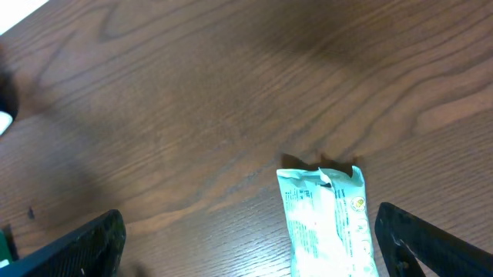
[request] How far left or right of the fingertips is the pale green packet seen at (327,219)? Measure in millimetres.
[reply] 73 millimetres right
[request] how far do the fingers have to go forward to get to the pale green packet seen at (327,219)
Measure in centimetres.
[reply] about 9.7 centimetres
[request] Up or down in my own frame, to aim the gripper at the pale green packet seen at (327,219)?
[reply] down
